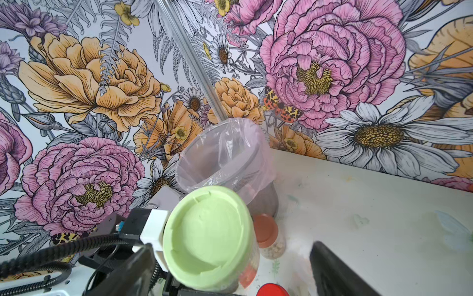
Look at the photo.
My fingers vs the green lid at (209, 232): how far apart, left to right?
Left: 22 mm
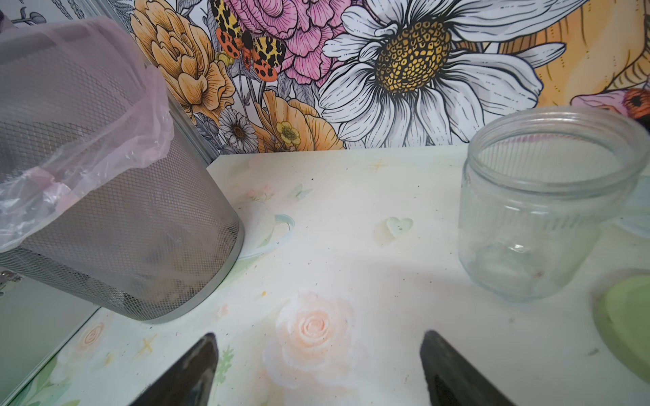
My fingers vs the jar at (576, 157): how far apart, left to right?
Right: 160 mm
